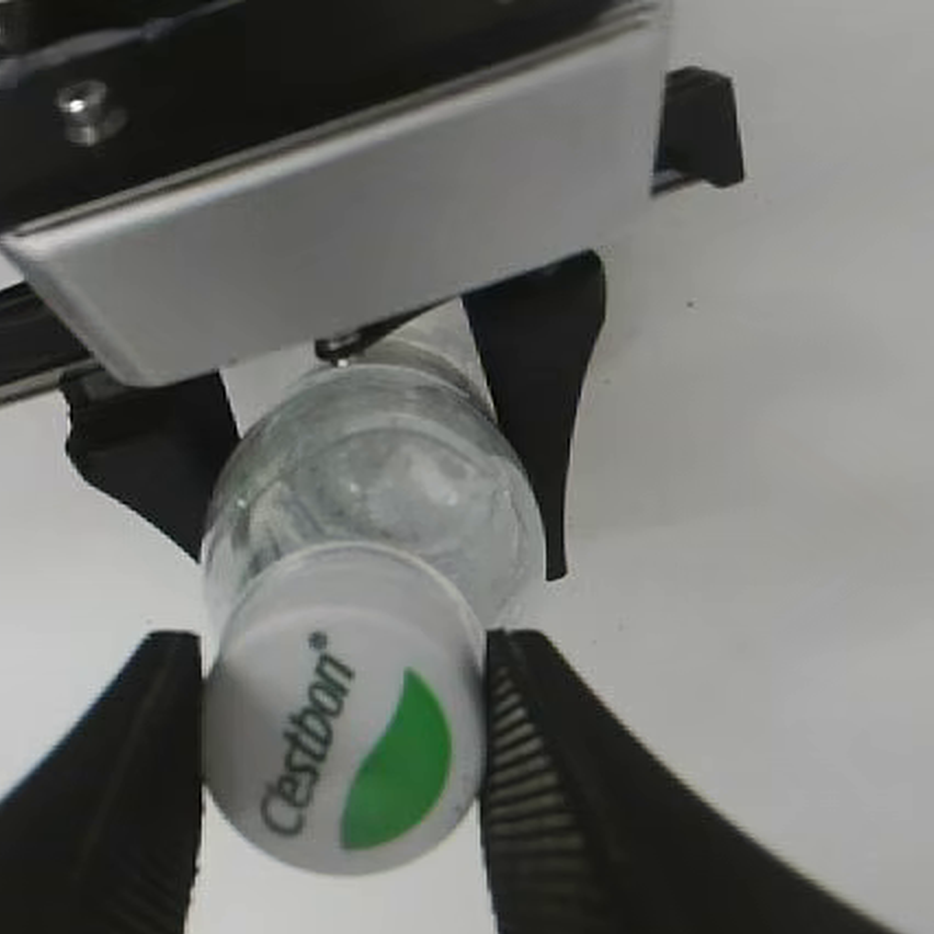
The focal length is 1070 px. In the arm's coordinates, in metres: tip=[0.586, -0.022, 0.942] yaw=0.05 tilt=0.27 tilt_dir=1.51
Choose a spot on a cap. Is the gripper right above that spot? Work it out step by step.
Cap: pixel (340, 742)
Where the gripper would land: (346, 712)
Offset right in the image ≈ -0.001 m
Offset up in the image ≈ -0.001 m
Image right, in the arm's axes = (cos(yaw), sin(yaw)) = (cos(0.05), sin(0.05)) = (0.999, 0.050)
Image up, in the arm's axes = (-sin(yaw), cos(yaw)) = (-0.050, 0.999)
Move = offset right * image right + offset up * image up = -0.001 * (0.999, 0.050) + (-0.001) * (-0.050, 0.999) = (-0.001, -0.001) m
Goal = tip + move = (0.586, -0.022) + (-0.001, -0.001) = (0.585, -0.023) m
Length of the move = sqrt((-0.001)^2 + (-0.001)^2) = 0.001 m
Lined up (within 0.02 m)? 0.001 < 0.02, so yes
